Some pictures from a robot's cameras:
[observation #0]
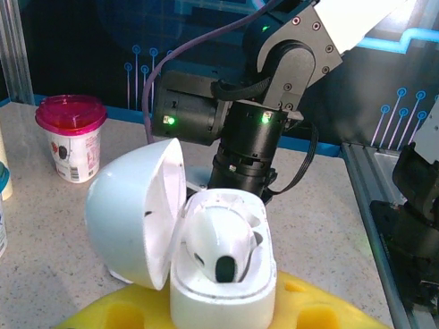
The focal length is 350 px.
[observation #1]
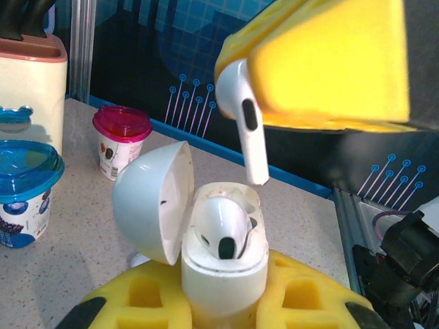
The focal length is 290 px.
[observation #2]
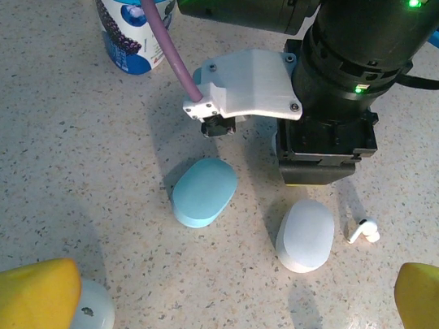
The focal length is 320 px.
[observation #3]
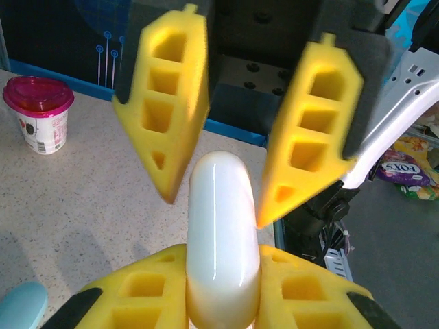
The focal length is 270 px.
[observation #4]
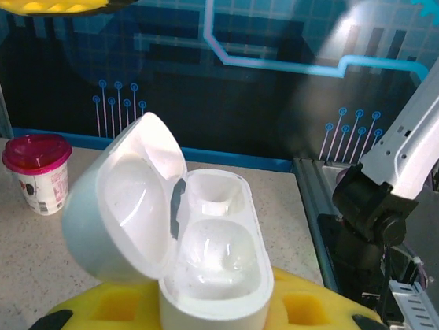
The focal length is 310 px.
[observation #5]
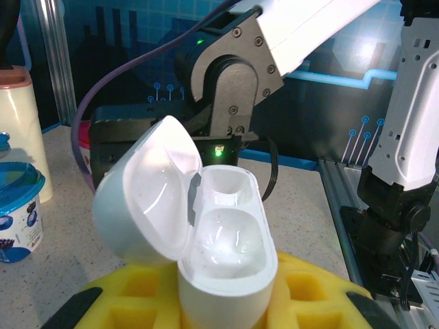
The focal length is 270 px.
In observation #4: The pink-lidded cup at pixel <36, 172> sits 42.3 cm from the camera.
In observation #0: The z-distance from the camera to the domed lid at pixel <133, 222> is 6.3 cm.
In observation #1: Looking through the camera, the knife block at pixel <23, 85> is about 34.9 cm away.
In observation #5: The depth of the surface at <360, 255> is 41.1 cm.
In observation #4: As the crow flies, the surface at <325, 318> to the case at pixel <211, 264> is 2.5 cm.
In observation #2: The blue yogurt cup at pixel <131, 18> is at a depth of 25.9 cm.
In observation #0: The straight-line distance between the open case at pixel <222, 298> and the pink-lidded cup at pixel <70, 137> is 45.9 cm.
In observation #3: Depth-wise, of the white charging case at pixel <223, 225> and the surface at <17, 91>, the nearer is the white charging case at pixel <223, 225>.
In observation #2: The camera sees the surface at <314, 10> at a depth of 13.9 cm.
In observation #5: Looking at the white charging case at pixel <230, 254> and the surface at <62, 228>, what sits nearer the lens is the white charging case at pixel <230, 254>.
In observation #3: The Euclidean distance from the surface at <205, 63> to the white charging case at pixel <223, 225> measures 6.0 cm.
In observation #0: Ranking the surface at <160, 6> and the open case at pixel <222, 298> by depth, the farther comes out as the surface at <160, 6>.
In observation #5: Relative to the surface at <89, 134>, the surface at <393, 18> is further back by 35.8 cm.
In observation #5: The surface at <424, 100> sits 28.6 cm from the camera.
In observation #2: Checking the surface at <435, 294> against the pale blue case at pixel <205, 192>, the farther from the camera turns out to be the pale blue case at pixel <205, 192>.
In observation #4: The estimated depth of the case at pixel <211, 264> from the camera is 6.4 cm.
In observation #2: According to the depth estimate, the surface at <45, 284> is 8.1 cm from the camera.
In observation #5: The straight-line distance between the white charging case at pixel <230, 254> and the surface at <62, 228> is 43.1 cm.
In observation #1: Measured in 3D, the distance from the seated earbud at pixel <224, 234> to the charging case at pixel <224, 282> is 1.0 cm.
